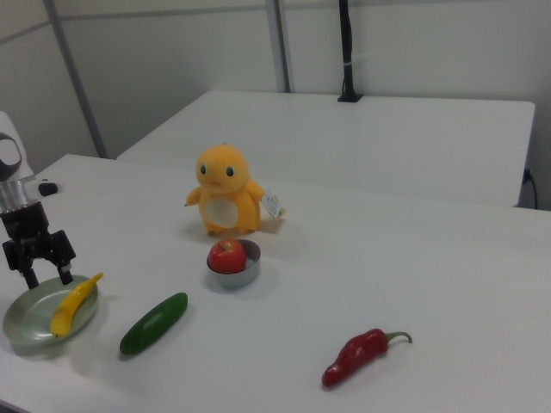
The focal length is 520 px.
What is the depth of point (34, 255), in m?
1.01
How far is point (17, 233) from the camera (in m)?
0.97
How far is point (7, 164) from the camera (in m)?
0.88
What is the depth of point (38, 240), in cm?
99.0
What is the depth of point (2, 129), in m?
0.93
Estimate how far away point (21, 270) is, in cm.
103.1
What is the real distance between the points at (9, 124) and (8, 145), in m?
0.08
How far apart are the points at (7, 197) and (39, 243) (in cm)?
10.6
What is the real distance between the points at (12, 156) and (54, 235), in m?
0.16
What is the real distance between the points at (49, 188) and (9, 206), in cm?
7.4
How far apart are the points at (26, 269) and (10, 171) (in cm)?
23.1
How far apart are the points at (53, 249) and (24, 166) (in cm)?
16.9
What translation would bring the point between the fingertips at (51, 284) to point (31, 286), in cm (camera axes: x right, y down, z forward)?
-4.3, 0.6, 0.9
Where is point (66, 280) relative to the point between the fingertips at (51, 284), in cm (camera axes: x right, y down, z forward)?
4.2, -1.1, -2.8
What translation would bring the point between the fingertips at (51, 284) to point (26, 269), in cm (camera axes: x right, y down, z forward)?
-5.2, -2.8, 0.5
